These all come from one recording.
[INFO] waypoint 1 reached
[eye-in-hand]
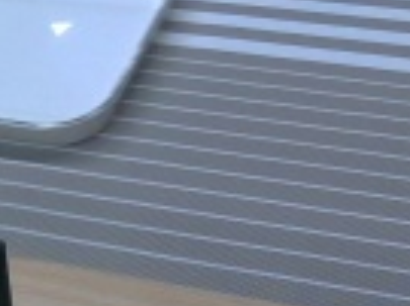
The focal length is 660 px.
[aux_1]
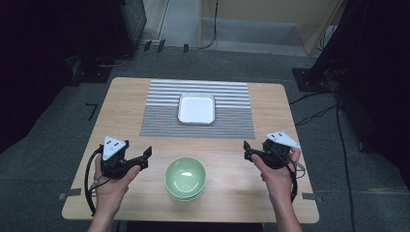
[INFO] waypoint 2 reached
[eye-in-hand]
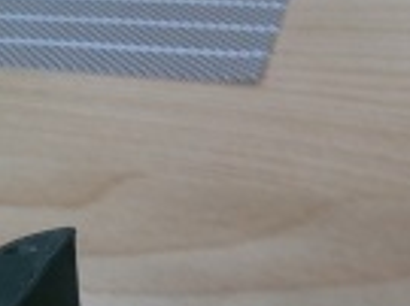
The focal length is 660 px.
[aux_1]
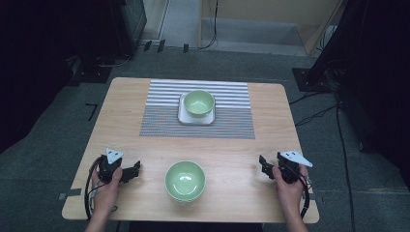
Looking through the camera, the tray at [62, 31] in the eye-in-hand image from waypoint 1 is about 39.0 cm away.
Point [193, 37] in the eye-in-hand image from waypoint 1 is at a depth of 38.0 cm.
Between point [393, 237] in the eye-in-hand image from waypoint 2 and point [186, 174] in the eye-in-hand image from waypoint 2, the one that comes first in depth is point [393, 237] in the eye-in-hand image from waypoint 2.
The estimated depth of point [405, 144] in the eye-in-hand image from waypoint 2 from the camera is 16.6 cm.
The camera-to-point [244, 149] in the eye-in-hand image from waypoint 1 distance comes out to 31.4 cm.
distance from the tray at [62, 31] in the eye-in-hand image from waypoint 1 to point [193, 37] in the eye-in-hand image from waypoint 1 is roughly 7.5 cm
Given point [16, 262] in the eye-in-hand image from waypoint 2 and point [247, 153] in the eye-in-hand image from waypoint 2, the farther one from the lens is point [247, 153] in the eye-in-hand image from waypoint 2.
